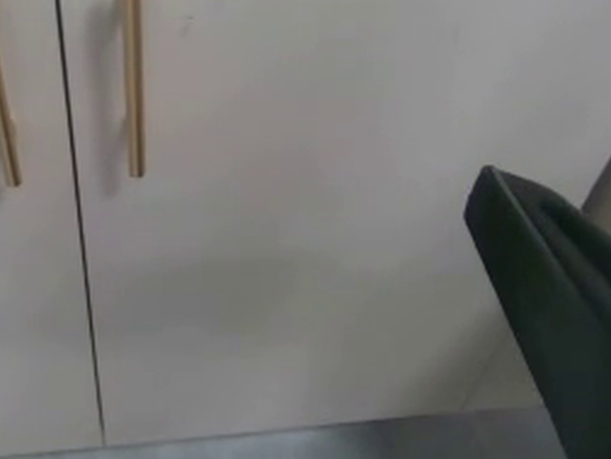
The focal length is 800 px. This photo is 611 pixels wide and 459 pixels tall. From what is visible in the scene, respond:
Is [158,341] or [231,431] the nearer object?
[158,341]

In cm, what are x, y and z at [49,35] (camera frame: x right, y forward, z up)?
(-14.8, 43.6, 11.4)

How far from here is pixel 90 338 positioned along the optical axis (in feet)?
2.267

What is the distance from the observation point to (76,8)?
0.427 meters

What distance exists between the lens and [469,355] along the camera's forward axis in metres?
0.882

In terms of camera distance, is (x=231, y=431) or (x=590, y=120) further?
(x=231, y=431)

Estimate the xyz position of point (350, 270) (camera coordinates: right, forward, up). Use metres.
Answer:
(0.036, 0.704, -0.036)

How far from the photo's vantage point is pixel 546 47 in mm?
556

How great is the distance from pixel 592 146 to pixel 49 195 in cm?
41.2

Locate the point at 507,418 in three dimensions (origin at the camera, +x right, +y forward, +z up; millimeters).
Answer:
(263, 1129, -254)

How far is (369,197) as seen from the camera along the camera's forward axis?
633 mm

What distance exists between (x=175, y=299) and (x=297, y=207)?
5.63 inches

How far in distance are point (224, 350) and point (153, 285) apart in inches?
5.41

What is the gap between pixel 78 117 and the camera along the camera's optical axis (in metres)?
0.490

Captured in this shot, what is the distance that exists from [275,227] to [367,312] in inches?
6.93

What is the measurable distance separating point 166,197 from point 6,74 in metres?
0.162

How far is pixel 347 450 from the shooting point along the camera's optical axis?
3.476 feet

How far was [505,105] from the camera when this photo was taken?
1.935 ft

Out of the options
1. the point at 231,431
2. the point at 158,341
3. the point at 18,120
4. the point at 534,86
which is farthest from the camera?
the point at 231,431

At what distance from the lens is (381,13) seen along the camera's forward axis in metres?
0.494

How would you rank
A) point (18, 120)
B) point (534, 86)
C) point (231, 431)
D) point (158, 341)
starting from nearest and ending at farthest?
point (18, 120)
point (534, 86)
point (158, 341)
point (231, 431)

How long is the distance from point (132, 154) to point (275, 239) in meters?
0.180
